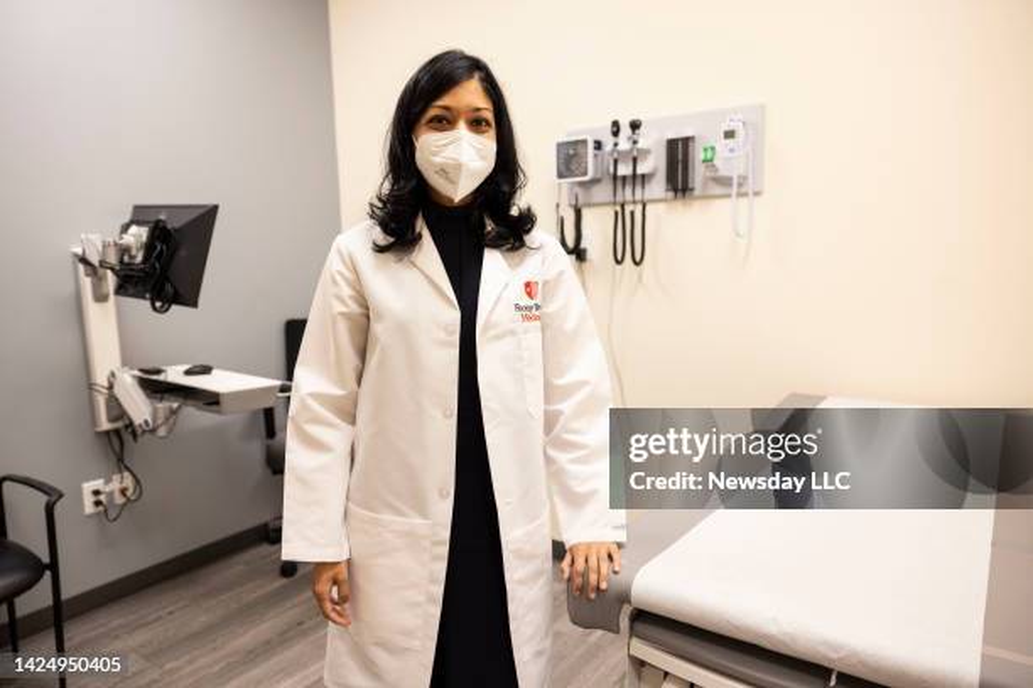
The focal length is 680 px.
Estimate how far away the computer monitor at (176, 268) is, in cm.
193.5
